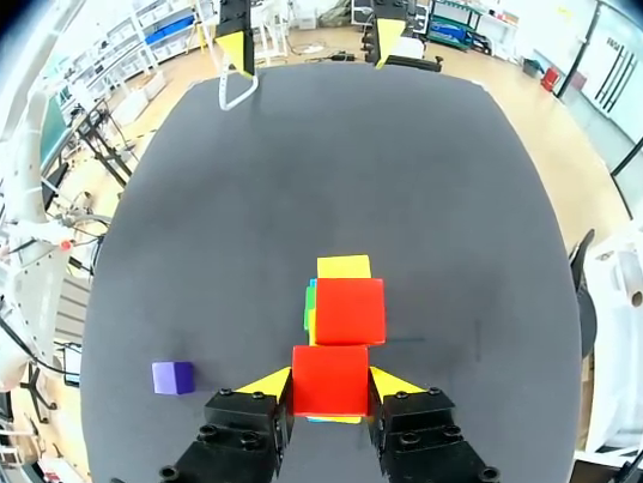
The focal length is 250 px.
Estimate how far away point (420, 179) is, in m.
0.278
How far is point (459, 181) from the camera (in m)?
0.279
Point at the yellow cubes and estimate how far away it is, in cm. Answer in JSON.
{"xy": [343, 266], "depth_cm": 14.6}
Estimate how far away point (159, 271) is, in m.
0.239
